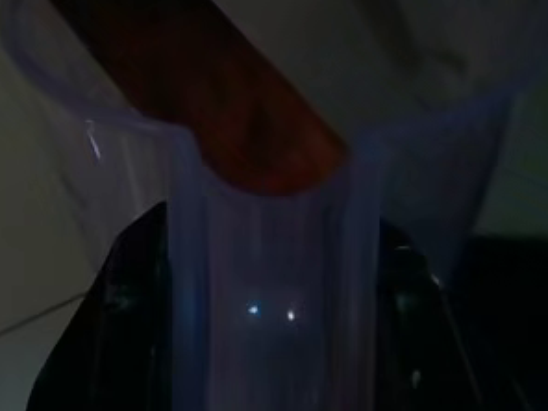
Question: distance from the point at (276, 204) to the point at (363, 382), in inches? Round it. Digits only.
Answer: 1

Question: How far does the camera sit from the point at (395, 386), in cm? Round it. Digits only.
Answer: 8

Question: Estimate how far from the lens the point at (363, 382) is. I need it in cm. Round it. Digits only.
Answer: 9

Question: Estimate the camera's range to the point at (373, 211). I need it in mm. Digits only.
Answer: 92

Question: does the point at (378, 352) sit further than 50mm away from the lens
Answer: yes

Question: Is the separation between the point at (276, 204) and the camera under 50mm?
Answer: no

